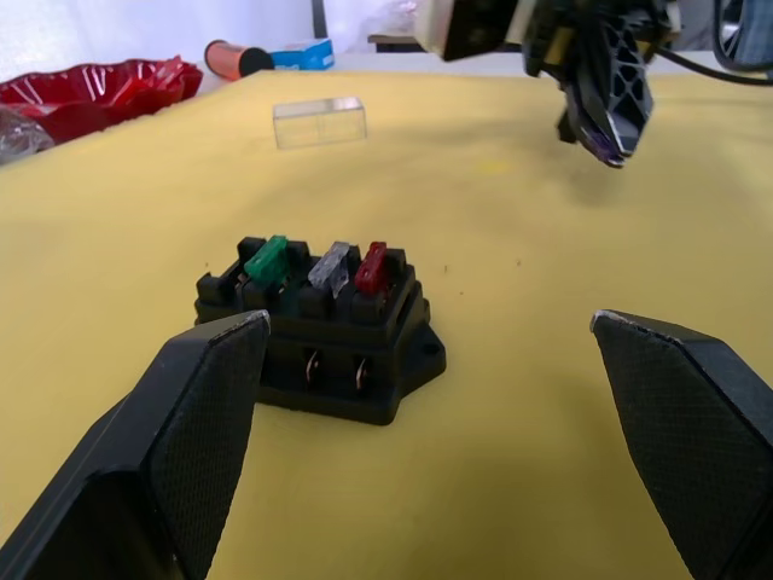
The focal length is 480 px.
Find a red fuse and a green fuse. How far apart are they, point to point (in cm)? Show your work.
Red fuse: at (371, 278), depth ≈ 12.9 cm
Green fuse: at (267, 268), depth ≈ 14.1 cm
Offset across the image ≈ 3.1 cm
Depth offset = 14.1 - 12.9 = 1.2 cm
Distance = √(offset across the image² + depth offset²) = √(3.1² + 1.2²) = 3.3 cm
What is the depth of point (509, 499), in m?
0.105
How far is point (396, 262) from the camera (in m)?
0.140
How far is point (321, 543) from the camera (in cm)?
10.2
